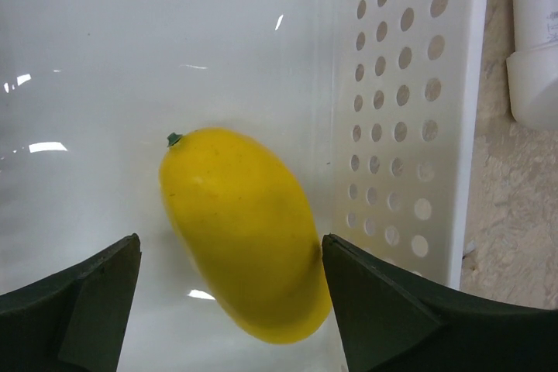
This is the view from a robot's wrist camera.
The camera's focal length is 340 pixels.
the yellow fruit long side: 10.1cm
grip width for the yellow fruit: 5.3cm
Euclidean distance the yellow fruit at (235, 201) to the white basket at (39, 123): 10.6cm
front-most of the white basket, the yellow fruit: the yellow fruit
